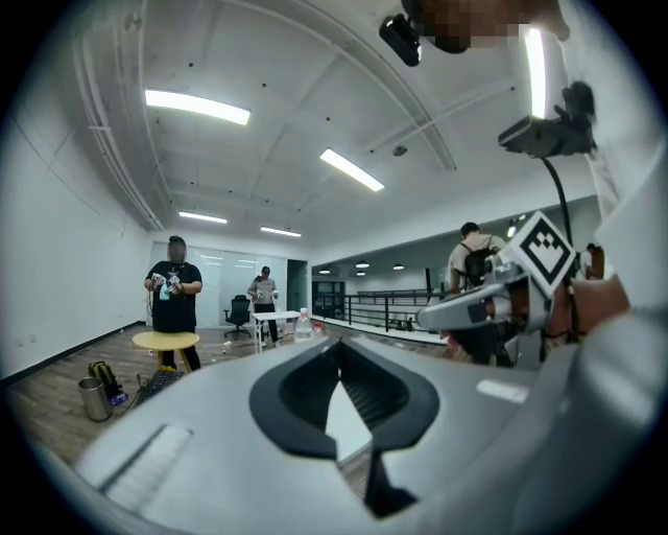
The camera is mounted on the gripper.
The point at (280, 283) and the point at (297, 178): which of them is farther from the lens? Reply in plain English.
The point at (280, 283) lies farther out.
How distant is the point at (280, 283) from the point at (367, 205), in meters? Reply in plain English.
They're about 3.82 metres apart.
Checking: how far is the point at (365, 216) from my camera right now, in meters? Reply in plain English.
Maybe 4.14 metres.
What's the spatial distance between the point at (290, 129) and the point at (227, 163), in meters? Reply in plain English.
roughly 1.66 metres
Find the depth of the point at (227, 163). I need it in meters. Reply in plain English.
It's 2.67 metres away.
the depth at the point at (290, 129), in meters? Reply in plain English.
It's about 2.12 metres away.
